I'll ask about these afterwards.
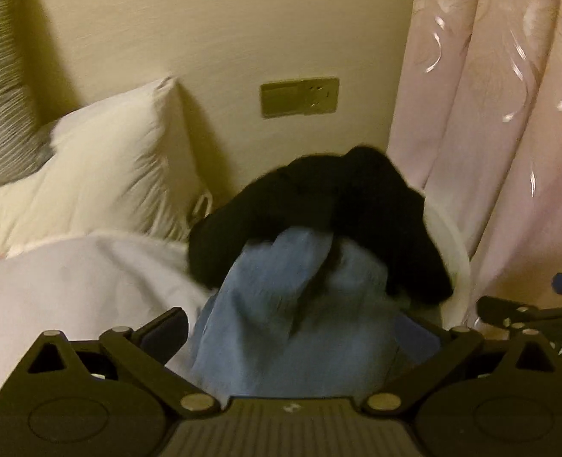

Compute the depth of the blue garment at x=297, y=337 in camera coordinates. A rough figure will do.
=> 338 millimeters
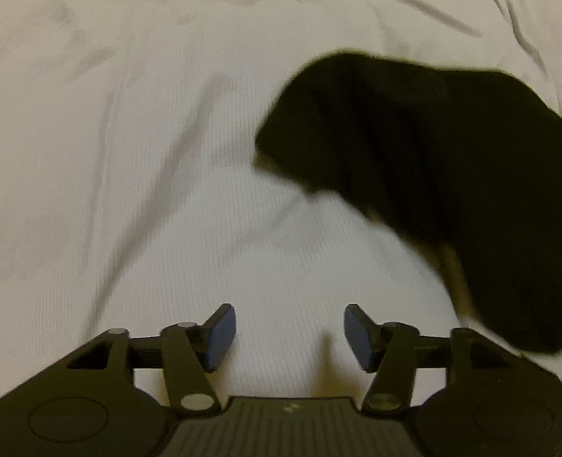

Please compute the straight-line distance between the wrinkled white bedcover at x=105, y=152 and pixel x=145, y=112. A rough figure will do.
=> 51 millimeters
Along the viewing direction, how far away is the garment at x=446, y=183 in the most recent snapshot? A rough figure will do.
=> 209 millimeters
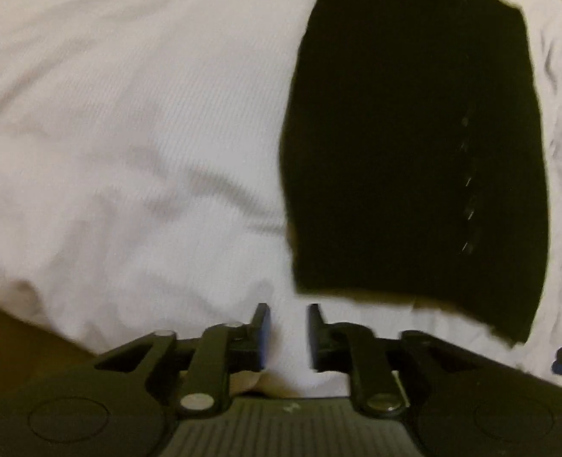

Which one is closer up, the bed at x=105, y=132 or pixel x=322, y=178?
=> the bed at x=105, y=132
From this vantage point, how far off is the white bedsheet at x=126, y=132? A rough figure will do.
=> 193 millimeters
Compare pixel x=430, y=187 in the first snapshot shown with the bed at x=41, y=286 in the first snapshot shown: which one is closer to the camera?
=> the bed at x=41, y=286 in the first snapshot shown
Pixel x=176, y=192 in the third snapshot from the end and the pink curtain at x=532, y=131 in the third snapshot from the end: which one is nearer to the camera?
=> the pink curtain at x=532, y=131 in the third snapshot from the end
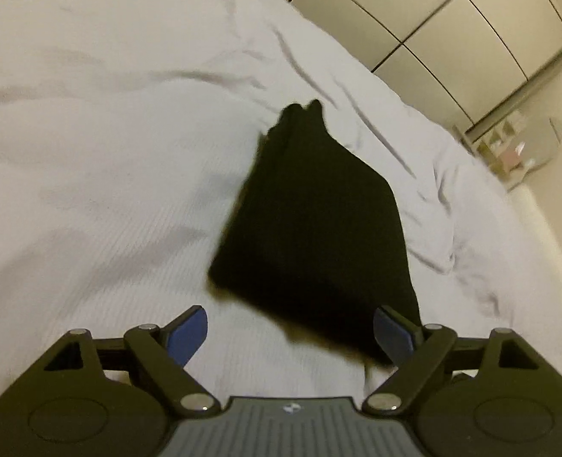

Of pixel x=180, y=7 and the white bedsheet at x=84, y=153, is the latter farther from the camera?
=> no
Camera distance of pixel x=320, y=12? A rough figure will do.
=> 1784 millimeters
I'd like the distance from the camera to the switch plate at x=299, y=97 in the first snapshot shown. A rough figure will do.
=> 667 millimeters
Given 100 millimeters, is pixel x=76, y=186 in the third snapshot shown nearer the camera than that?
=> no
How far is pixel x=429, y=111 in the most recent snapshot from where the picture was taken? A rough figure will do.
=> 2077 millimeters
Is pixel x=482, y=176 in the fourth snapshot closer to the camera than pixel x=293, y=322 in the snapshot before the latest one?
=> no
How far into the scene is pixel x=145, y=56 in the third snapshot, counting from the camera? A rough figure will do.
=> 205 millimeters
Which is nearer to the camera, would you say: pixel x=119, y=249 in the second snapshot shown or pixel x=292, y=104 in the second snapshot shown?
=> pixel x=119, y=249 in the second snapshot shown
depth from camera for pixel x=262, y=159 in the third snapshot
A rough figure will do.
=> 219 millimeters
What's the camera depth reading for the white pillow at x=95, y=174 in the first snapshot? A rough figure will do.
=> 480 millimeters
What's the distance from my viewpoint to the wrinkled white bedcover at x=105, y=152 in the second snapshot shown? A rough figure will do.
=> 223 millimeters
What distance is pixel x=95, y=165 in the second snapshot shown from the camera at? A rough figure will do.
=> 218 millimeters
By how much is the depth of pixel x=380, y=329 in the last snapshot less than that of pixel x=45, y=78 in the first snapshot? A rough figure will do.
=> 328 millimeters
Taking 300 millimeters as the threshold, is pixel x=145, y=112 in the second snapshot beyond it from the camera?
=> no
